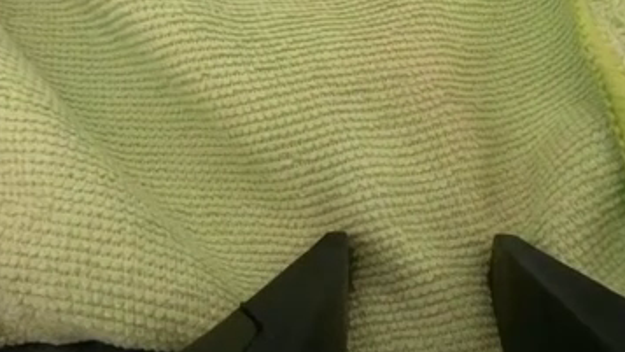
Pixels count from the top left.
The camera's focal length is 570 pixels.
The distance between the lens and point 167,167 is 11.4 cm.
Measured in 3D, the distance from point 46,323 to point 349,233 is 5.4 cm.
The depth of point 400,14 is 12.2 cm.
